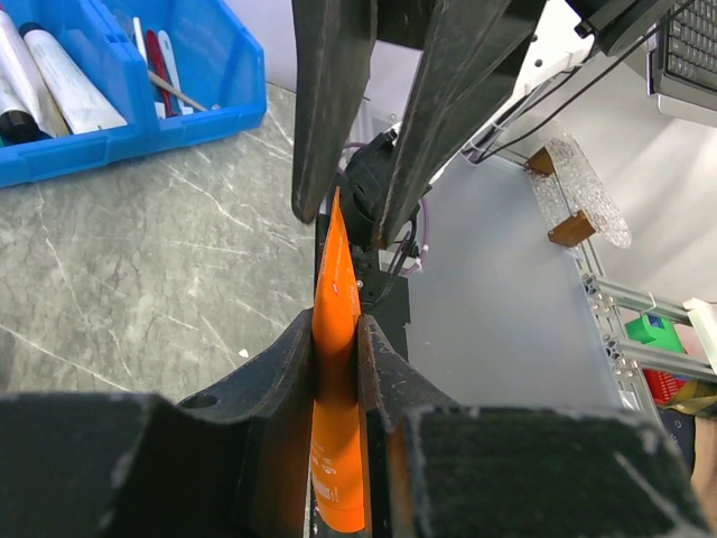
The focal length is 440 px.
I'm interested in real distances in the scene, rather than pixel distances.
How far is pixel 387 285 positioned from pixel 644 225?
0.901m

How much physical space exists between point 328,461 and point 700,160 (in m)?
1.165

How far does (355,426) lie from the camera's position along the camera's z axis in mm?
146

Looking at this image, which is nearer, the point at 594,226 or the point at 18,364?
the point at 18,364

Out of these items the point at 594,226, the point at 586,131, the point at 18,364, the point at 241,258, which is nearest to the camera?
the point at 18,364

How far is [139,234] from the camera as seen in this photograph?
444mm

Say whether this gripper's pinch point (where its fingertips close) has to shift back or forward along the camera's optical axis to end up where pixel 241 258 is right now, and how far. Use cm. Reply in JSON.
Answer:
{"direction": "forward", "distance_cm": 33.6}

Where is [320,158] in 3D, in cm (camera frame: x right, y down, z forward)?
(-1.0, -3.3, 12.8)

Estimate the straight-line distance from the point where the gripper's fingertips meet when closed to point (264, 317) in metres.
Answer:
0.328

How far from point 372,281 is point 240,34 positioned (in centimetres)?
32.7

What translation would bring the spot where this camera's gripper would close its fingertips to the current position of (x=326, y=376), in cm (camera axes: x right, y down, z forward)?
(-0.3, 1.3, -1.9)

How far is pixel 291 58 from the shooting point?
2.199 ft

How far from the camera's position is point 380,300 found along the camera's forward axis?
0.532m

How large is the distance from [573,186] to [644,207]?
0.449m

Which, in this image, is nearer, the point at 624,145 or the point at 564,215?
the point at 564,215

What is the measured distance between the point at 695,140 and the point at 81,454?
1.198 metres

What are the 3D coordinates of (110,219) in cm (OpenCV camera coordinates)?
(-24.8, -5.3, 43.8)

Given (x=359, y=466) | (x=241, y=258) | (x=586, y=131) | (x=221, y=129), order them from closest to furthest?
(x=359, y=466) < (x=241, y=258) < (x=221, y=129) < (x=586, y=131)

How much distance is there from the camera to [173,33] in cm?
58.5

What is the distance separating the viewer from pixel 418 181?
0.390ft

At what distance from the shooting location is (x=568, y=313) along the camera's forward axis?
0.704 m

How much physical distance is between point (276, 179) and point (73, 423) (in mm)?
553

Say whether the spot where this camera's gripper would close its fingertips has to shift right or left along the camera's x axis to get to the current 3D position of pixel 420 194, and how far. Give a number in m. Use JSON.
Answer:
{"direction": "right", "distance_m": 0.024}

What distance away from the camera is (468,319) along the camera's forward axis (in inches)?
23.30

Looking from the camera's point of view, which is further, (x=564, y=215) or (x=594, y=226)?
(x=564, y=215)

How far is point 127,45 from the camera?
411mm

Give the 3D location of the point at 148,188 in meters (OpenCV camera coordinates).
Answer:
(-0.227, -0.090, 0.475)
